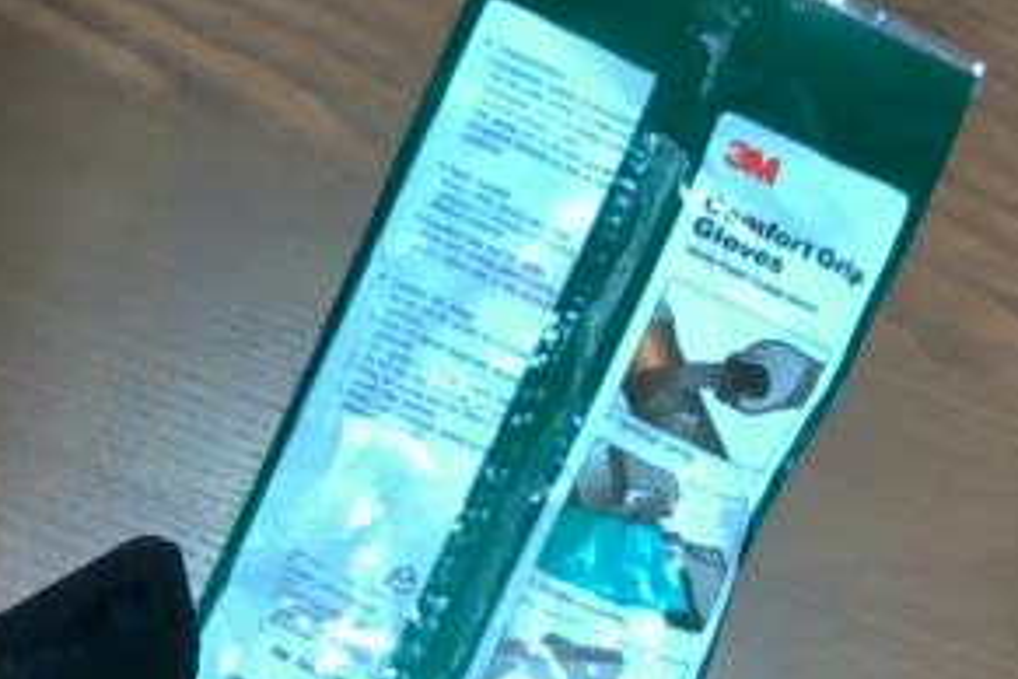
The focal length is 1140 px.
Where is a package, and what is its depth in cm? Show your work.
Pixel: (645, 218)
Opposite edges: (327, 326), (759, 516)
Size in the image = sqrt((759 - 327)^2 + (516 - 326)^2) = 472 px
Real size ≈ 12.8 cm
Depth = focal length * real size / size in the image = 1140 * 12.8 / 472 = 30.9 cm
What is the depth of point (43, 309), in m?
0.309
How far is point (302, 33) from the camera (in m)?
0.311
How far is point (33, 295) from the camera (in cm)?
30.9
